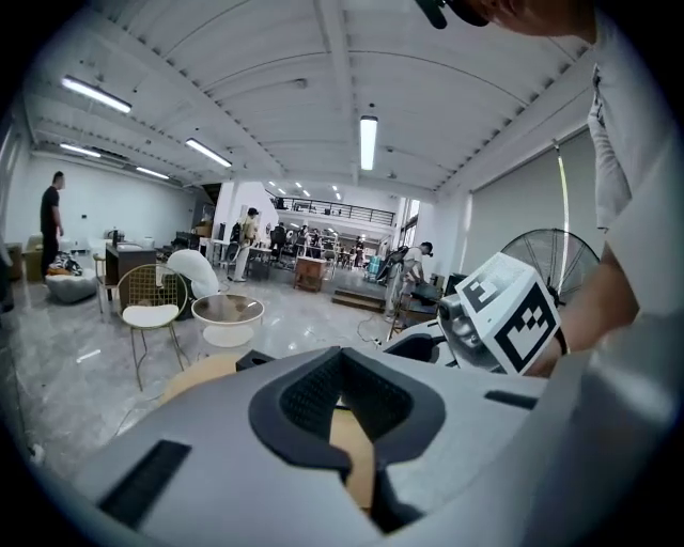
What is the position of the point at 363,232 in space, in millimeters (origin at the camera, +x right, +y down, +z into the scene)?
(728, -1070, 4951)

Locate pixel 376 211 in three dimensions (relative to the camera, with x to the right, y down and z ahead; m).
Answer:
(1.117, -1.721, 4.777)

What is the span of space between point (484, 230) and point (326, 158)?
3.14 m

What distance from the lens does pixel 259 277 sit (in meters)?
4.06

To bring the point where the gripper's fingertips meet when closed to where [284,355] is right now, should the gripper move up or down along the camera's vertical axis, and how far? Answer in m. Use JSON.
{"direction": "down", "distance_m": 0.807}

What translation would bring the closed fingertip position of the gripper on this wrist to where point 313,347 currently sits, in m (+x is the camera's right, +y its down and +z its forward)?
(-0.300, 0.831, 1.509)

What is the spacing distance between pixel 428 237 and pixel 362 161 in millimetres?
2370

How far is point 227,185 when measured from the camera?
4.21 metres

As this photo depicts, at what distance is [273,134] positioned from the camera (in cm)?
221.9

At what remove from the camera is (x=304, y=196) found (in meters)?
5.05

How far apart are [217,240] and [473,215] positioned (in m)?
5.86

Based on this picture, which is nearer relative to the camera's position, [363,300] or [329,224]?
[363,300]

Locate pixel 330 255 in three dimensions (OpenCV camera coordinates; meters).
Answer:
(-0.280, -0.297, 4.502)

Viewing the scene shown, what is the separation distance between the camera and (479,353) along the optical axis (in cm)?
10.1

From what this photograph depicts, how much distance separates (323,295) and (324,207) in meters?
2.91

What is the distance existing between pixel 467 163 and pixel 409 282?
7.426 ft

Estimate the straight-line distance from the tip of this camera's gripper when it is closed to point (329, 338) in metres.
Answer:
1.97

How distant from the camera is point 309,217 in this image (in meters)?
5.00

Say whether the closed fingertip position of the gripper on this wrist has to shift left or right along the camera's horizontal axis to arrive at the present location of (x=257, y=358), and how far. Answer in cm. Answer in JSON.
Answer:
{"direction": "left", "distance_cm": 36.9}

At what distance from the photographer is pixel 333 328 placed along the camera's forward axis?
2.17 m

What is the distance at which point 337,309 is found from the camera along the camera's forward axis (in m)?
2.93

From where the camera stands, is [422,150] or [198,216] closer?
[422,150]

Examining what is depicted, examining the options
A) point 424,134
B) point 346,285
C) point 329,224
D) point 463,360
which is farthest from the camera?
point 329,224

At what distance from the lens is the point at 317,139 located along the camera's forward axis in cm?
233.0

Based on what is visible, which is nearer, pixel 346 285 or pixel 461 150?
pixel 461 150

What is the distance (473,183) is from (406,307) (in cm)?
231.9

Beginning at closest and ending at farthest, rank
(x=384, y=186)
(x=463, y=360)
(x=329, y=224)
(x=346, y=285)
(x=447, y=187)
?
(x=463, y=360)
(x=447, y=187)
(x=384, y=186)
(x=346, y=285)
(x=329, y=224)
